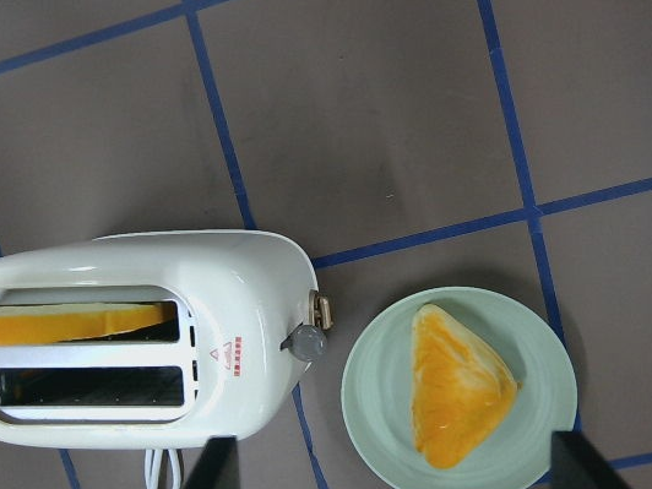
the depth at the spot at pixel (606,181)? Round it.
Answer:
46 cm
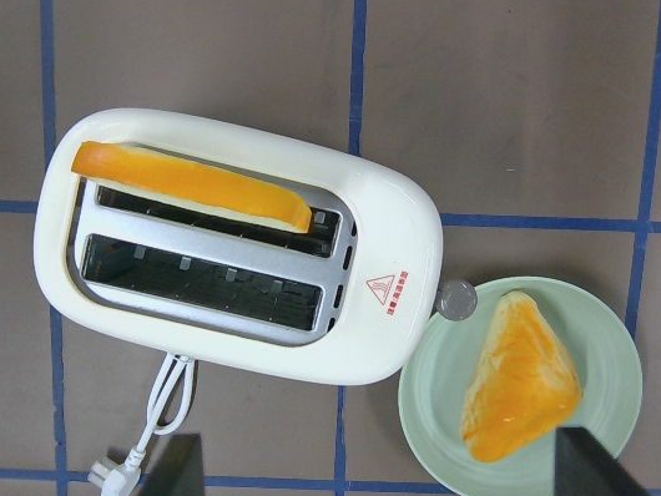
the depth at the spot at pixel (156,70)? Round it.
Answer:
45 cm
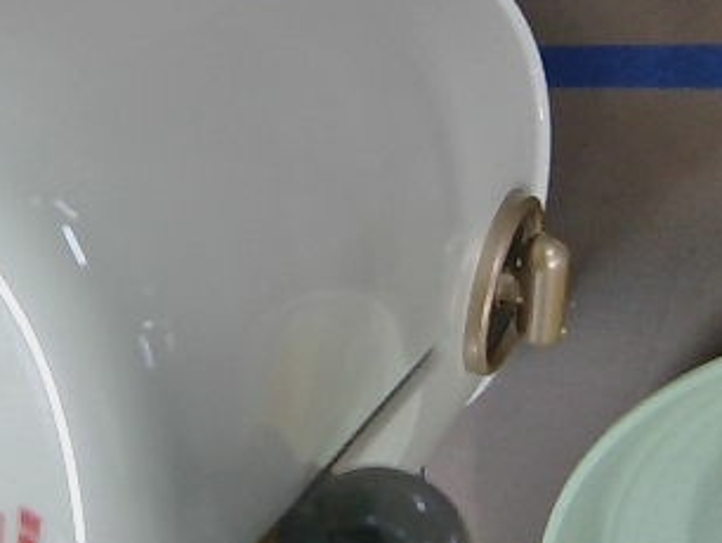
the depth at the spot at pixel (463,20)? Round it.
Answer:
22 cm
